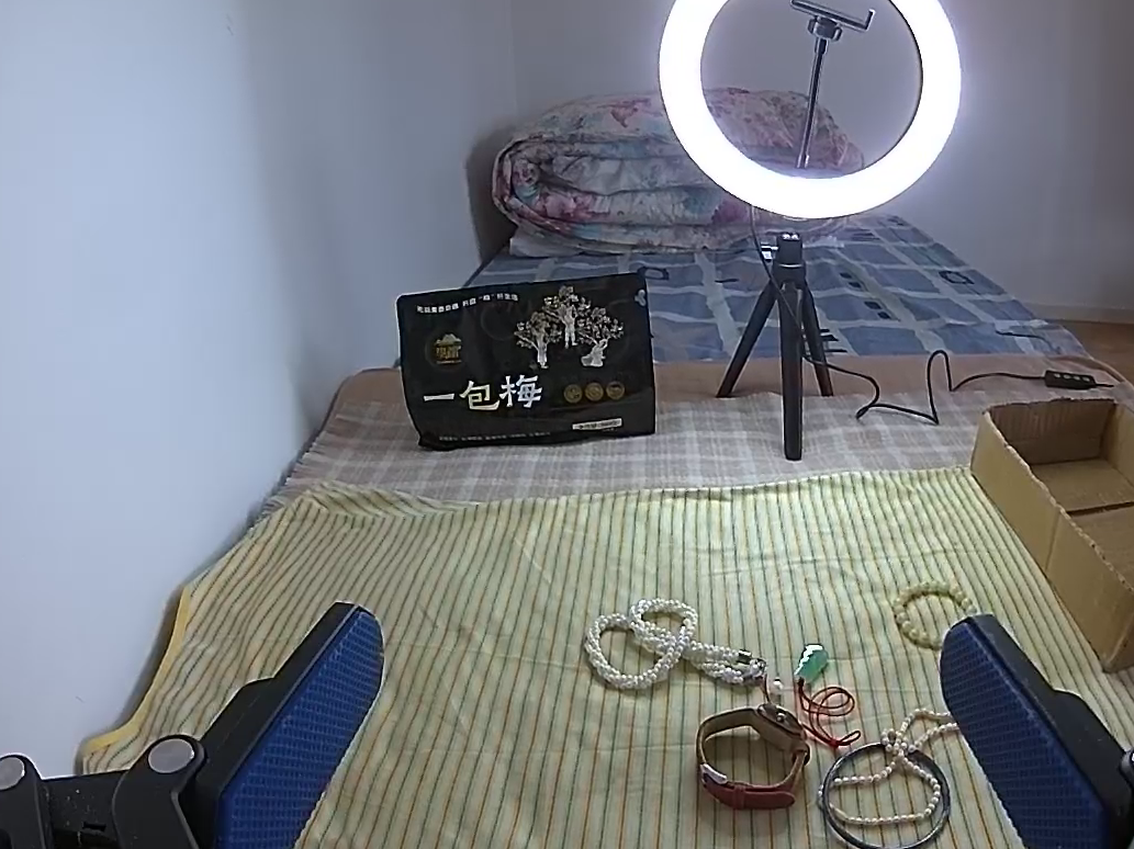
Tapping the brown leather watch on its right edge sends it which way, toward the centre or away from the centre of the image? toward the centre
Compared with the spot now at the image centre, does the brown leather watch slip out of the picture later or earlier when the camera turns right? later
